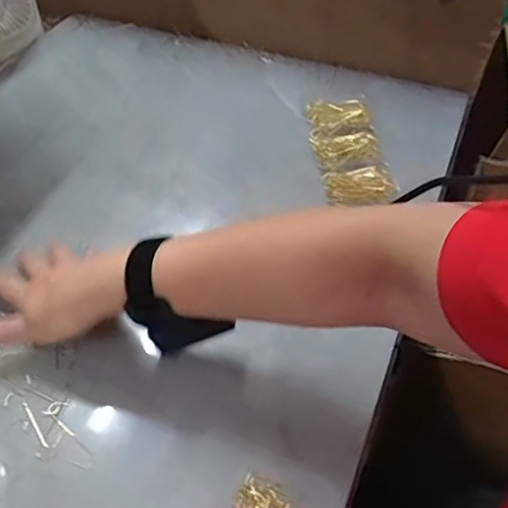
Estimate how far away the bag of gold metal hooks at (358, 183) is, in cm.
61.3
